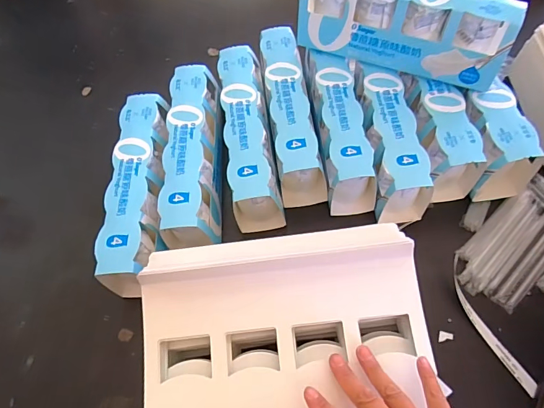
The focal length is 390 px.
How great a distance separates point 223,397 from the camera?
0.36 meters

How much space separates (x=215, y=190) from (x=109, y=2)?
0.54m

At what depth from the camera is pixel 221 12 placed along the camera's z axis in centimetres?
74.1

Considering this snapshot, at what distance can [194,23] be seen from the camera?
74.8 centimetres

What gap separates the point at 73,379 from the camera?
1.555 ft

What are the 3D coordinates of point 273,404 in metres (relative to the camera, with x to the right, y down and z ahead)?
(0.001, 0.185, 0.358)

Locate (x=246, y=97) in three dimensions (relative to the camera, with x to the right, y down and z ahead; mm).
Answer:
(-36, -149, 542)

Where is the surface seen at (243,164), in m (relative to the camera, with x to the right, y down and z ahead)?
(-0.037, -0.050, 0.495)

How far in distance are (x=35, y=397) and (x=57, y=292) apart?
129 millimetres

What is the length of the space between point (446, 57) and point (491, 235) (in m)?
0.24

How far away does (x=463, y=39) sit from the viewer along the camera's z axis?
0.47 metres

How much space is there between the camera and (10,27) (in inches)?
31.33

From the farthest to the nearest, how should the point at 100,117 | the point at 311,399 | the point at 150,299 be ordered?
1. the point at 100,117
2. the point at 150,299
3. the point at 311,399

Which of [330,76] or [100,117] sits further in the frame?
[100,117]

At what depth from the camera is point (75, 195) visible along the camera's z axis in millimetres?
597

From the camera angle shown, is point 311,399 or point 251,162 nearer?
point 311,399

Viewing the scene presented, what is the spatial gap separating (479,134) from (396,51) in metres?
0.15

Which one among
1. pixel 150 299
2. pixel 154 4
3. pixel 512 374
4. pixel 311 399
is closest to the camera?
pixel 311 399

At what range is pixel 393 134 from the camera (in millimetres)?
498

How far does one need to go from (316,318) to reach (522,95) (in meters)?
0.52

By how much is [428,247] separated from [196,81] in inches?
15.81

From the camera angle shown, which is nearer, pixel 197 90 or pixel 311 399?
pixel 311 399

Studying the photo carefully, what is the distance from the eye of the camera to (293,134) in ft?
1.67
